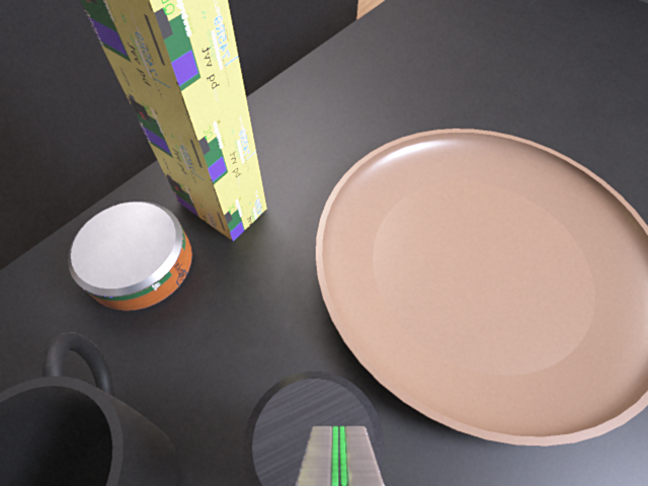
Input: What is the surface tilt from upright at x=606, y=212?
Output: About 59°
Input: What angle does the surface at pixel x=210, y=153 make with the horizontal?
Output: About 90°
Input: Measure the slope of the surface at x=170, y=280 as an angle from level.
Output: About 90°
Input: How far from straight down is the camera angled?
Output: About 32°
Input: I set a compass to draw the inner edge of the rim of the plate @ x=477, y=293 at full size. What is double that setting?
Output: About 265 mm
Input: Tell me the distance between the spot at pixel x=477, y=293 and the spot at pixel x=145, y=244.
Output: About 262 mm
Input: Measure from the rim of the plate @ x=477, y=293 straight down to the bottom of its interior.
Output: About 22 mm
